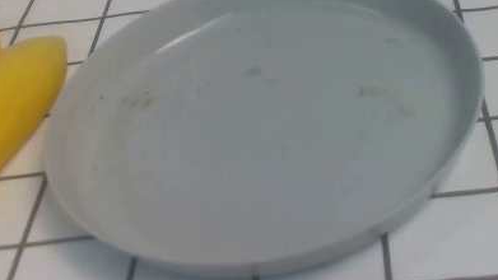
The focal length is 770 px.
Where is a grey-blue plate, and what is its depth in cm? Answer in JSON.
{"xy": [266, 125], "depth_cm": 35.3}
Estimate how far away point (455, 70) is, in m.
0.357
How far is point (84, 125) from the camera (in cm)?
35.9
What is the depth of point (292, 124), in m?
0.351
